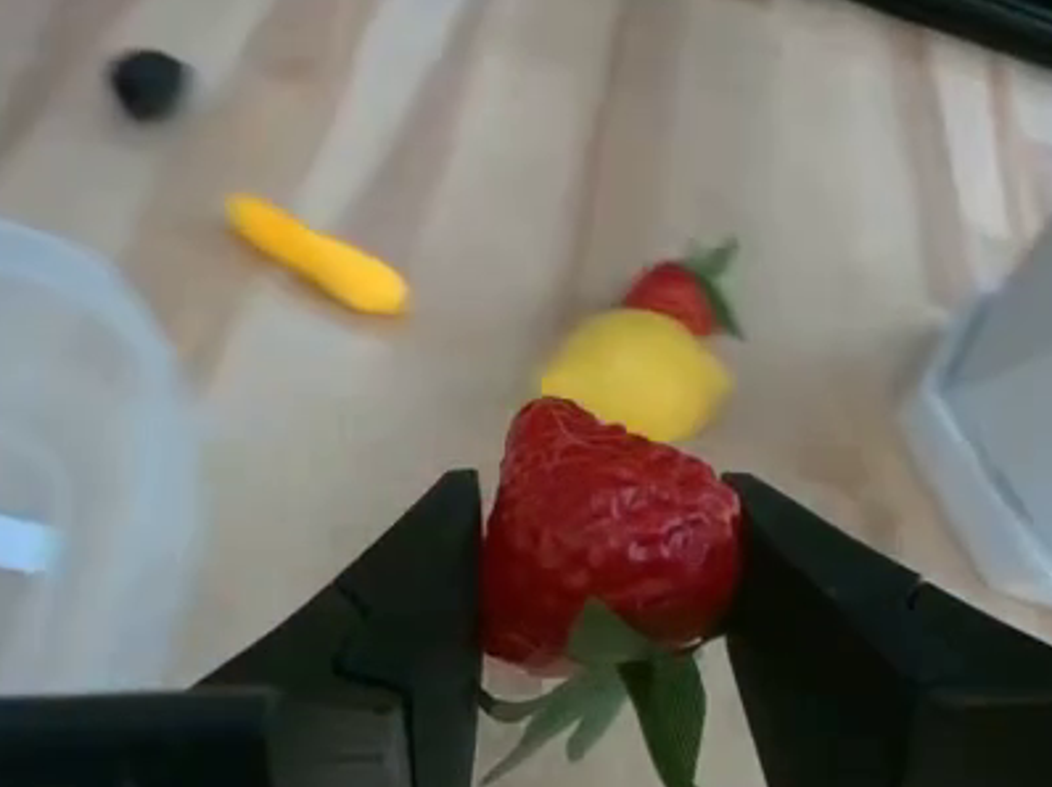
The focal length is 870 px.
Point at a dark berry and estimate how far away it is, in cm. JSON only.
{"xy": [151, 80], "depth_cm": 28.4}
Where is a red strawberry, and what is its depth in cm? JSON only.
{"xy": [606, 540], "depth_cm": 9.0}
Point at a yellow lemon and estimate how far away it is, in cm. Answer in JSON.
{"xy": [638, 373], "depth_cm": 24.2}
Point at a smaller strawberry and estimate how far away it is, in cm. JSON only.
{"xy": [680, 291], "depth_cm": 26.9}
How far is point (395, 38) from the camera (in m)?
0.35
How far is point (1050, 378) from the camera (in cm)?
24.1
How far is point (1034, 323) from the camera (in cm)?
25.3
